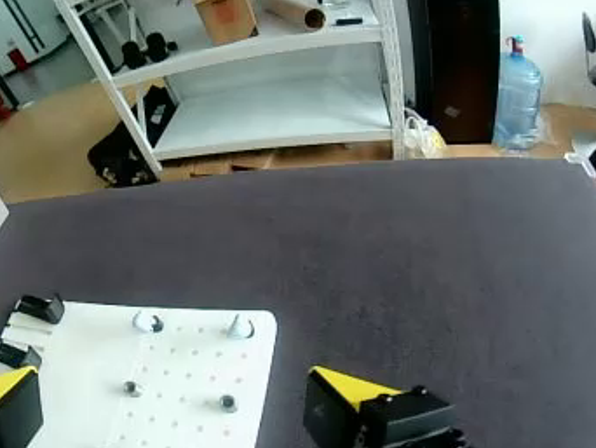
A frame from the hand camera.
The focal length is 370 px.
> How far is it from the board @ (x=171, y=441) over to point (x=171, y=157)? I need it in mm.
~1571mm.
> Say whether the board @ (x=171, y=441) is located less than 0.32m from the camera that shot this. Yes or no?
Yes.
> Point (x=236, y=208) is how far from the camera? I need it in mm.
~385mm.
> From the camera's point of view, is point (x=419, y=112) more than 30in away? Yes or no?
Yes.
